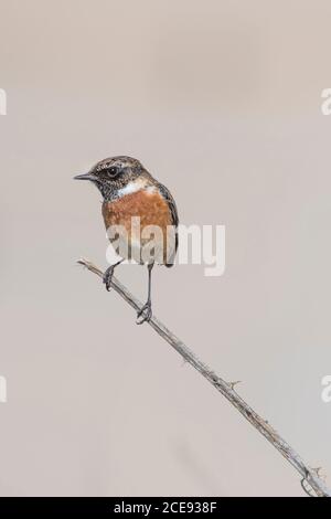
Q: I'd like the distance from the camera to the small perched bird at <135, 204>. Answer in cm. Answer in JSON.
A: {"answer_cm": 59.4}
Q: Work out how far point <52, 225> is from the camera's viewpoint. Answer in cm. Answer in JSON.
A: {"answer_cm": 61.2}
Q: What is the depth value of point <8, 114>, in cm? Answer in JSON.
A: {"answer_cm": 60.7}
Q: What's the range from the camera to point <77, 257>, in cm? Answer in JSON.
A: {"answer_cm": 61.2}
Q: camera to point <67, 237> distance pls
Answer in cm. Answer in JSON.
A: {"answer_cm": 61.1}
